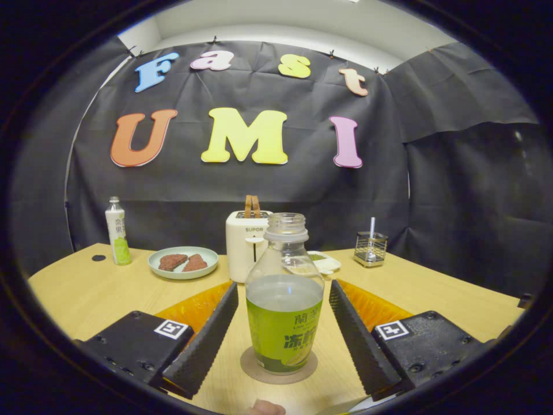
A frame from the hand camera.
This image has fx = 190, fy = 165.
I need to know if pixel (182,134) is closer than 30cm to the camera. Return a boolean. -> false
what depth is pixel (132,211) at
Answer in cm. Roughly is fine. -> 54cm from the camera.
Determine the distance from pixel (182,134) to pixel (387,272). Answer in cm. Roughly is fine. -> ~87cm
